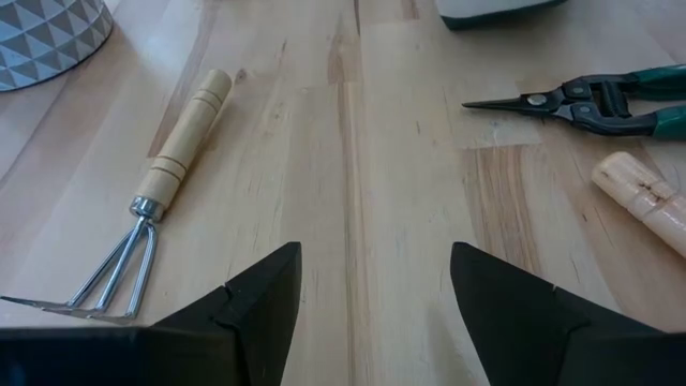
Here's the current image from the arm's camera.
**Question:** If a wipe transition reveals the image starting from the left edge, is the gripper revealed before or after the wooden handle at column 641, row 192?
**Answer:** before

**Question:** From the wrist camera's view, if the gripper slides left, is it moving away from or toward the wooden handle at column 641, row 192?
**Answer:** away from

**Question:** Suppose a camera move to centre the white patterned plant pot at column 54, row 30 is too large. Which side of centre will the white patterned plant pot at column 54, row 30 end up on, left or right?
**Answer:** right

